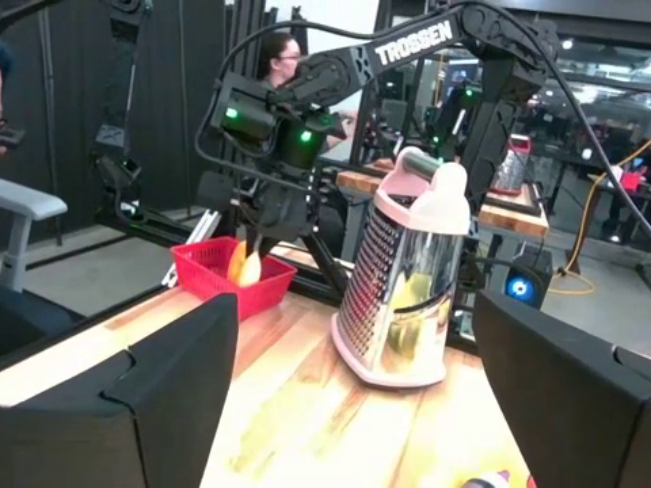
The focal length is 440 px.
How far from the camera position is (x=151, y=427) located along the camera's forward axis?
0.062m

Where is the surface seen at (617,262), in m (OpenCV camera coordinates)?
(2.875, 0.179, 4.312)

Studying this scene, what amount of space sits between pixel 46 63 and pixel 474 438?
9.173 ft

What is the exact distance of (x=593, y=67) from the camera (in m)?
3.731

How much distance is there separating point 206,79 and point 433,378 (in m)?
3.298

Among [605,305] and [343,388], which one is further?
[605,305]

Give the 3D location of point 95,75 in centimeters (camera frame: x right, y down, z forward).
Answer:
(-140.6, -103.3, 266.1)

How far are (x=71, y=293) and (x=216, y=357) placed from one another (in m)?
2.436

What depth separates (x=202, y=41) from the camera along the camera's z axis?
10.443ft

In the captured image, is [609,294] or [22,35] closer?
[22,35]

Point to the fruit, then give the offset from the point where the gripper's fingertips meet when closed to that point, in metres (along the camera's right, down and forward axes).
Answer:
[239, 263], offset (-0.127, 0.009, 0.488)

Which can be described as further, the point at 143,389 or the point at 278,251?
the point at 278,251

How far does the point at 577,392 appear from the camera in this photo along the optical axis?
7.1 centimetres

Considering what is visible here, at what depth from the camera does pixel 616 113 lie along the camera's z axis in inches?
148.34

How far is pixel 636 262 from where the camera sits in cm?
427.8

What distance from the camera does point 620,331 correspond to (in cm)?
281.2

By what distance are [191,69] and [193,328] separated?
136.01 inches

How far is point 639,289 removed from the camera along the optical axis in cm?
371.0
